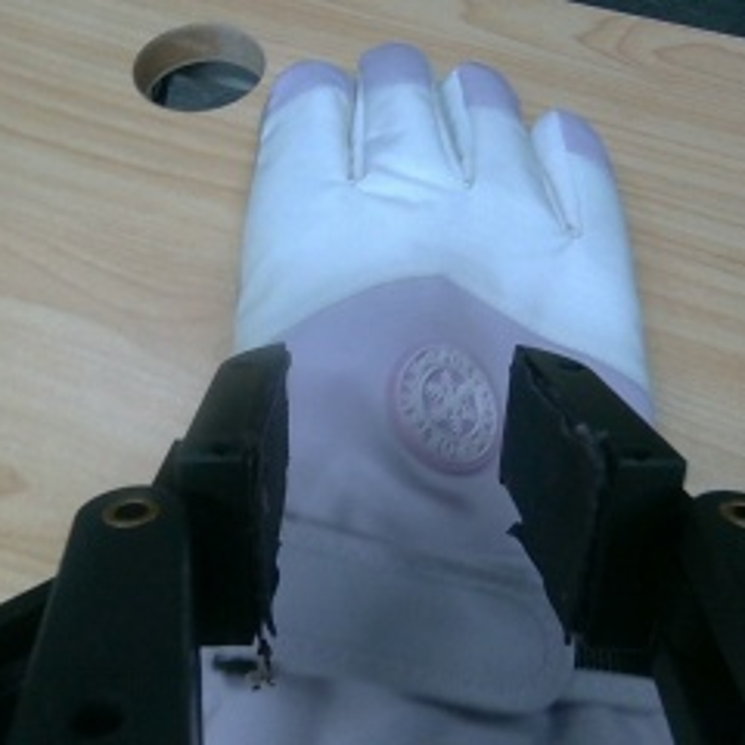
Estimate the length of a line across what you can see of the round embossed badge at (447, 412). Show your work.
True span ≈ 2.8 cm
Endpoints: (447, 346), (447, 467)
Span in the image = 467 - 346 = 121 px
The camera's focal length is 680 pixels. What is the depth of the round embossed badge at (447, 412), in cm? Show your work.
Distance = focal length × true span / span in the image = 680 × 2.8 / 121 = 15.7 cm
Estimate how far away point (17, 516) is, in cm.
17.4
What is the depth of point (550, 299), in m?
0.168
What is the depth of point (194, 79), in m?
0.255
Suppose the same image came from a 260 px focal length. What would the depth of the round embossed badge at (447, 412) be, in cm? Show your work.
Distance = focal length × true span / span in the image = 260 × 2.8 / 121 = 6.0 cm
